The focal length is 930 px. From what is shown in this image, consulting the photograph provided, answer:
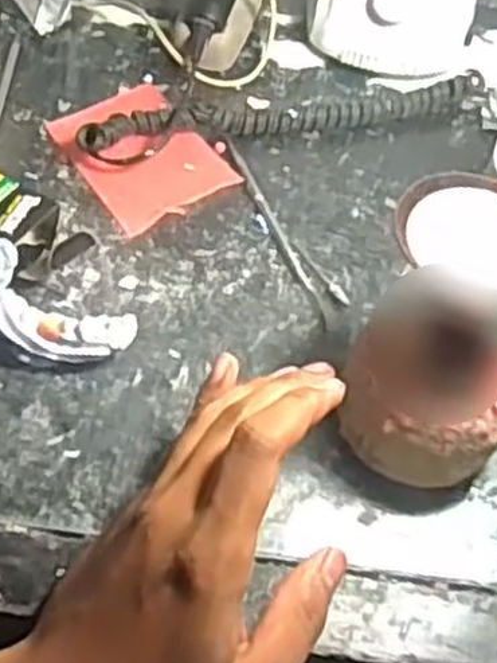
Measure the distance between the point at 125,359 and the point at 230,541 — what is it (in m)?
0.142

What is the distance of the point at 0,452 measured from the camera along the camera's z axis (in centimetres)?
43.4

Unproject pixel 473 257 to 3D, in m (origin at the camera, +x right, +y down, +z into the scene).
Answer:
(0.094, -0.032, 0.397)

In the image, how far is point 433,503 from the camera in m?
0.447

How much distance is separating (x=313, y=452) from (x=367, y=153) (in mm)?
200

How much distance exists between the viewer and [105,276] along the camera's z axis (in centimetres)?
49.1

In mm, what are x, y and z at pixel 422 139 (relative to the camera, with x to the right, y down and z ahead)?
(108, -119, 571)

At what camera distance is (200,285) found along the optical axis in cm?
49.4

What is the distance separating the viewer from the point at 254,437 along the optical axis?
1.162ft

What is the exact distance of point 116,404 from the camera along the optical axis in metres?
0.454

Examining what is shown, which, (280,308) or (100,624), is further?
(280,308)

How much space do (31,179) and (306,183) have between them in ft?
0.521

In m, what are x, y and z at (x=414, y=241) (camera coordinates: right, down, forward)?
(0.070, -0.039, 0.400)

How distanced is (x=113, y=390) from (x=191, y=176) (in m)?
0.140

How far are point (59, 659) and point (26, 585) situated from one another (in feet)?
0.169

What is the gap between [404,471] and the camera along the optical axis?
43.2 cm

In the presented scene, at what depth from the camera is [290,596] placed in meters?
0.382

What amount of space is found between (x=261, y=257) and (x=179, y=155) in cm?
8.2

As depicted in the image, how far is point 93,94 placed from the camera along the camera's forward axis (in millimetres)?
561
